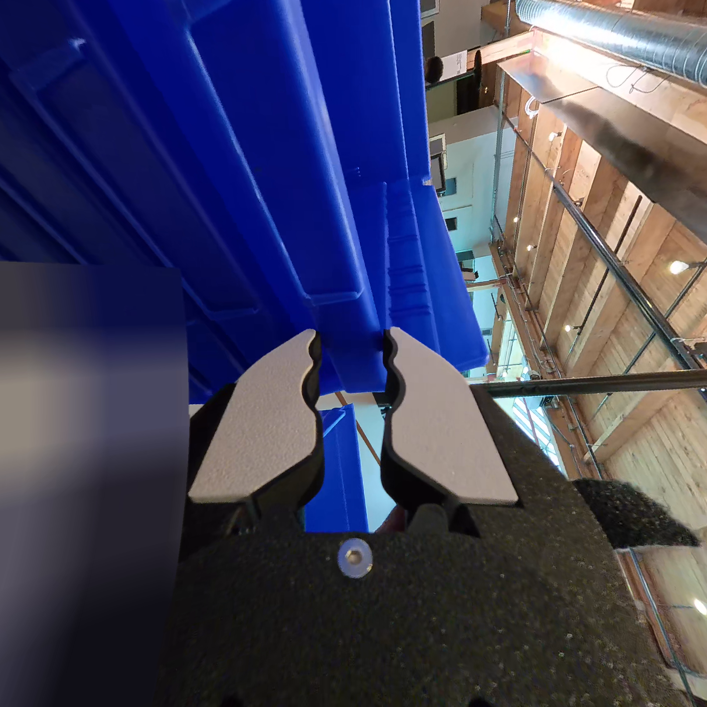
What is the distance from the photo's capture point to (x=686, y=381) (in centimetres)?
77.0

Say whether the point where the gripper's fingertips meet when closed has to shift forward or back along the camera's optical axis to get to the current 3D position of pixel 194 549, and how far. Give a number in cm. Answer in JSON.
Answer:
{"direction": "back", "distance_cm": 9.0}

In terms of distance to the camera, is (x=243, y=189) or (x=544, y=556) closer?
(x=544, y=556)

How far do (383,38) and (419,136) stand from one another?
82 millimetres

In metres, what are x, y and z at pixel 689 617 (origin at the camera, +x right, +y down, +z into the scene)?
(3.814, 2.998, 3.371)

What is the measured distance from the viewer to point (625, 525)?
0.08 metres

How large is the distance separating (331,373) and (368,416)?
721mm

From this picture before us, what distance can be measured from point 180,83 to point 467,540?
12.0 cm

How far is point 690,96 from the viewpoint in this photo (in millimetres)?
2112

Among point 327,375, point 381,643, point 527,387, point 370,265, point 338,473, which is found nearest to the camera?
point 381,643

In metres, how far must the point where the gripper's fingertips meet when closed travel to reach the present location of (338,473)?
0.29

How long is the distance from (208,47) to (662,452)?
5260 millimetres

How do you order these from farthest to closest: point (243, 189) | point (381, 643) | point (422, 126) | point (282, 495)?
point (422, 126), point (243, 189), point (282, 495), point (381, 643)

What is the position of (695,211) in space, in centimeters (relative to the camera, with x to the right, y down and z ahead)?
(194.1, -80.4, 168.4)

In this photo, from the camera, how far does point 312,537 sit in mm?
52

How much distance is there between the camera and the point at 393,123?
0.27 m

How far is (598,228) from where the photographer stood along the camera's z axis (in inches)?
171.89

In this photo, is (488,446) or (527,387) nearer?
(488,446)

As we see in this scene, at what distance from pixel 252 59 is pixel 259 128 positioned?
0.042ft

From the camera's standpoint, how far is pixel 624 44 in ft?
7.86

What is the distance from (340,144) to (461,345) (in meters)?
0.24

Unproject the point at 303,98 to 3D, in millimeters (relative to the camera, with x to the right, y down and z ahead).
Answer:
(-12, -63, 73)

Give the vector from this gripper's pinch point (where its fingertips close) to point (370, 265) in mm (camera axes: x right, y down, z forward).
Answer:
(13, -59, 88)

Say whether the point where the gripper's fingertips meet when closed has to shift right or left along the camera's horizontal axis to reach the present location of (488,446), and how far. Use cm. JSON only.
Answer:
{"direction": "right", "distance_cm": 3.4}

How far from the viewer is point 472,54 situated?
4473 millimetres

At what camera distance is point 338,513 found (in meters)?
0.38

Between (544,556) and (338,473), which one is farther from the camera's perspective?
(338,473)
